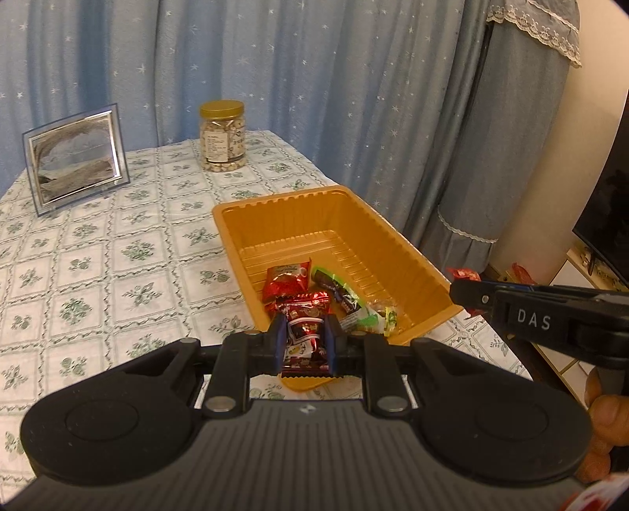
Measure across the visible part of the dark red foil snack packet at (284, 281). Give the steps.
Physical span ≈ 5.2 cm
Opposite edges: (264, 285), (308, 277)
Span in pixels = sqrt((308 - 264)^2 + (285 - 277)^2) = 45 px
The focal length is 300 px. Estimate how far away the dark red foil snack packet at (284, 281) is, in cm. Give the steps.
Distance from the camera = focal length * physical span / span in pixels = 300 * 5.2 / 45 = 34.7 cm
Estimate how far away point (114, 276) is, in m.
0.340
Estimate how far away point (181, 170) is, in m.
0.581
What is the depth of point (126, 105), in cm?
58.3
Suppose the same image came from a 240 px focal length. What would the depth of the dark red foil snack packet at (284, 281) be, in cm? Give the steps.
Distance from the camera = focal length * physical span / span in pixels = 240 * 5.2 / 45 = 27.7 cm
